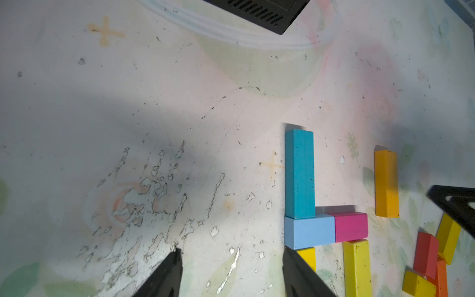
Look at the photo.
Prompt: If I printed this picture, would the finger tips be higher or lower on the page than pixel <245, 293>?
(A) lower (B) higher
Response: (B)

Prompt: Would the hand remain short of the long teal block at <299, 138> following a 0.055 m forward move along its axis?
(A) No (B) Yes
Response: (B)

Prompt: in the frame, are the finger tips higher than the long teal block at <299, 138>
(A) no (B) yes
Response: (A)

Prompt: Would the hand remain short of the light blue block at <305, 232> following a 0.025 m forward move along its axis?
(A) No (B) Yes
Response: (B)

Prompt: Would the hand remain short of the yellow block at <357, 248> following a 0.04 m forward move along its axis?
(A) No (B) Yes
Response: (B)

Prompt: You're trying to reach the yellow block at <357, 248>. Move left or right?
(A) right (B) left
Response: (A)

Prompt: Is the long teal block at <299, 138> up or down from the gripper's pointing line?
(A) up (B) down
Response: (A)

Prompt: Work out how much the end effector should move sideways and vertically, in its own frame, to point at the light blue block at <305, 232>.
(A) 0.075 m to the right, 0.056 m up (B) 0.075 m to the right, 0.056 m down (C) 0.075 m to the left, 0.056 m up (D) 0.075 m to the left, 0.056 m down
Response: (B)

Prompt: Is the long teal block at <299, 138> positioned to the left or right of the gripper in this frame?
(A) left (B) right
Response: (B)

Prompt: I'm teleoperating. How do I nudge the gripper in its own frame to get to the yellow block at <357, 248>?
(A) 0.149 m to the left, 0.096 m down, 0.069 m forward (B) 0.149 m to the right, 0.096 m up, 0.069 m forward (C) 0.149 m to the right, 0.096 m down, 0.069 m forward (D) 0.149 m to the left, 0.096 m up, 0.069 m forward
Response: (C)

